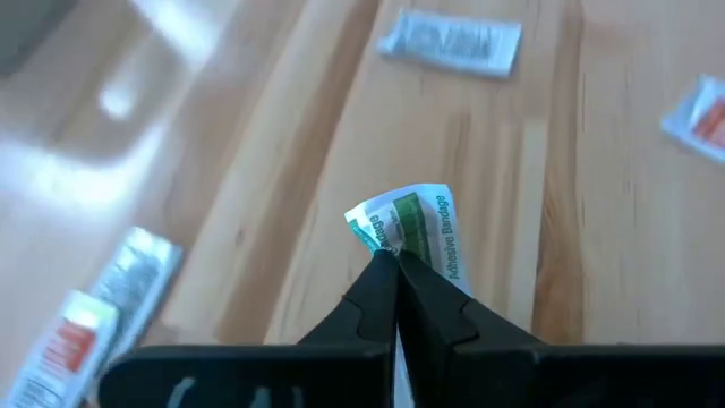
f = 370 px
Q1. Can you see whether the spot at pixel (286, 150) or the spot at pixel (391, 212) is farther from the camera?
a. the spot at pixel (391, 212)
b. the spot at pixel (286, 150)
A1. b

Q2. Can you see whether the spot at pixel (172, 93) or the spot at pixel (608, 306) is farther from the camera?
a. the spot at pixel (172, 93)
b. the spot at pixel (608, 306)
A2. a

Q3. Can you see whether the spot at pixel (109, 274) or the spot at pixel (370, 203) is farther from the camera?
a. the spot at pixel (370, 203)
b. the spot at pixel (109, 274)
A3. b

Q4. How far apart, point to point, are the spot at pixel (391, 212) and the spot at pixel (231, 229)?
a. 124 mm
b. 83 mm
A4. b

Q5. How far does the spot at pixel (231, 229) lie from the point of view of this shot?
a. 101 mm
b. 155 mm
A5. b

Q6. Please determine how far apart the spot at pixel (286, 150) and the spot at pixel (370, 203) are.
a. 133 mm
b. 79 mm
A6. b

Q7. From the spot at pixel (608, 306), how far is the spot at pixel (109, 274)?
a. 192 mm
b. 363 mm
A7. a

